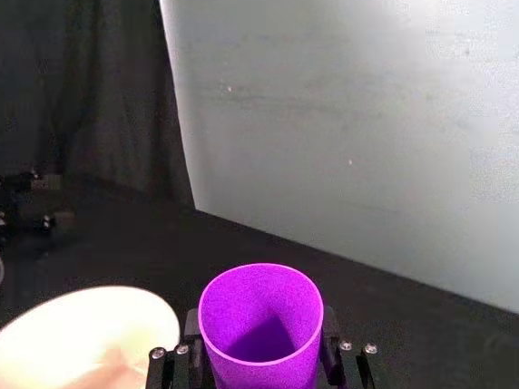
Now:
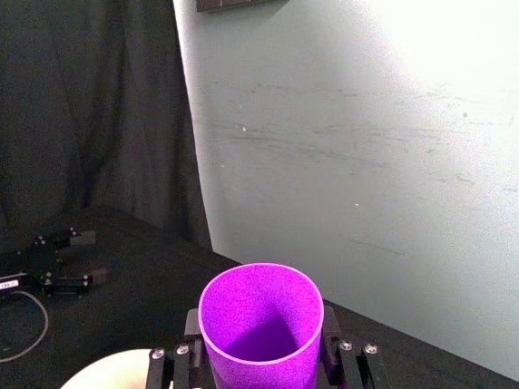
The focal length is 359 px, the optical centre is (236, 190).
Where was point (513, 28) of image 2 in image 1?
out of view
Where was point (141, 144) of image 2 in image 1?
[119, 108]
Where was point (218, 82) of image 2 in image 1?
[201, 40]
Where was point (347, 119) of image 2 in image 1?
[339, 68]
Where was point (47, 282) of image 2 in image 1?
[0, 222]
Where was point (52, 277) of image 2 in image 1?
[6, 217]
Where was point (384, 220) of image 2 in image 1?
[379, 177]
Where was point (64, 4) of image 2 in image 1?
out of view
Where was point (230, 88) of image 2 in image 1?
[213, 45]
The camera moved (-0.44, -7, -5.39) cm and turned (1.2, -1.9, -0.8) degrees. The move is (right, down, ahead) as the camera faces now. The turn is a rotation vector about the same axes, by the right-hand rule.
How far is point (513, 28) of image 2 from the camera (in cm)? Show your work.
Match in image 1: out of view, so can't triangulate
Estimated depth ~ 52.7 cm
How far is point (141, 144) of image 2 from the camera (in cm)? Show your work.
Match in image 1: (119, 108)
Lens distortion: small
Corrected for the turn = (119, 108) rotated by (-1.2, 1.9, 0.8) degrees = (134, 115)
Shift in y = 115 - 144 = -29 px
Pixels from centre = 115 - 190 = -75 px
Depth = (focal length * move down - pixels from centre * move ahead) / shift = (359 * (-7) - (-75) * (-5.39)) / (-29) = (-2513 - 404.25) / (-29) = -2917.25 / (-29) = 100.6 cm
